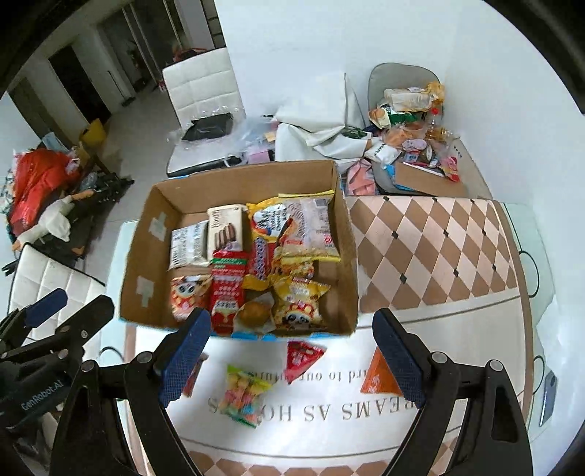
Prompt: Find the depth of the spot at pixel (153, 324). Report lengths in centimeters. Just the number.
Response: 31.9

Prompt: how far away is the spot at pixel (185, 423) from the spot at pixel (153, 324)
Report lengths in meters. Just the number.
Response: 0.185

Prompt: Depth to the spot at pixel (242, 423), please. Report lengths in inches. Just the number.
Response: 10.5

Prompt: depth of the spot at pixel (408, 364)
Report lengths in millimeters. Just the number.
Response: 70

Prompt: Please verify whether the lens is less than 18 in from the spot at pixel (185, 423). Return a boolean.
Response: true

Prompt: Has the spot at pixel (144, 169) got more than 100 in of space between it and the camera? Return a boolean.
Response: false

